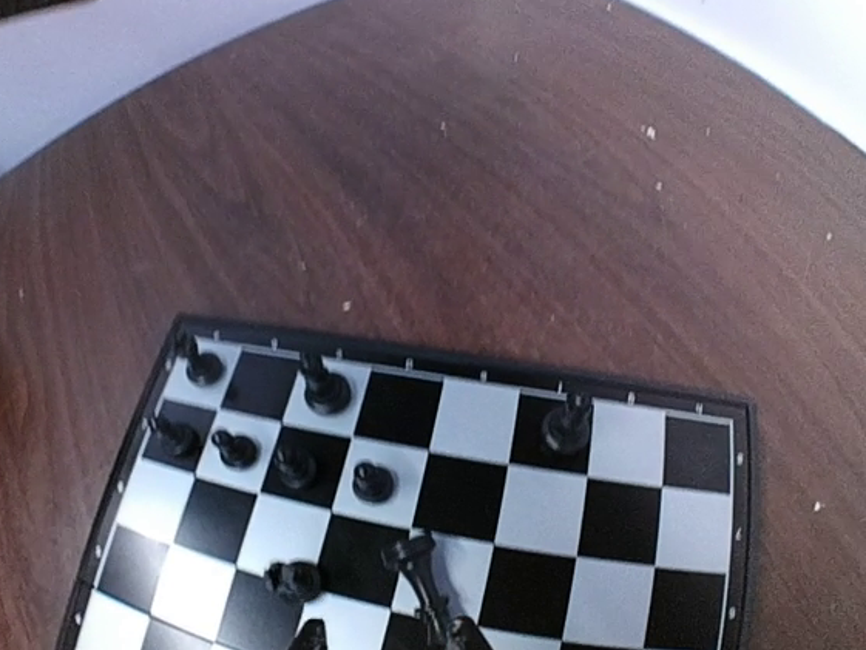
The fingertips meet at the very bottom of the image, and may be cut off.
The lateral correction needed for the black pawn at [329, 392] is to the left.
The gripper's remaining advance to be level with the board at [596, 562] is 6.6 centimeters.
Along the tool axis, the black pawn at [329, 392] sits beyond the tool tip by 12.6 centimeters.
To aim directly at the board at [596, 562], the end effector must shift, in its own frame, down.
